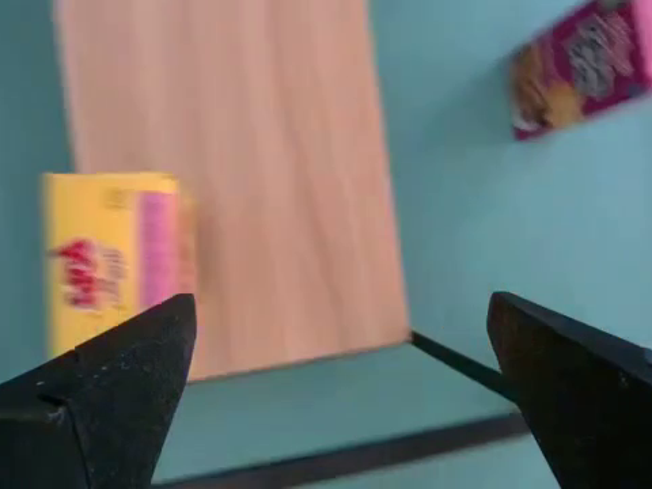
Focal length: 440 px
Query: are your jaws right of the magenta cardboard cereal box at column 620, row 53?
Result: no
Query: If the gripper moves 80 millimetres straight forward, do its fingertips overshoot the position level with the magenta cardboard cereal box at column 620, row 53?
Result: no
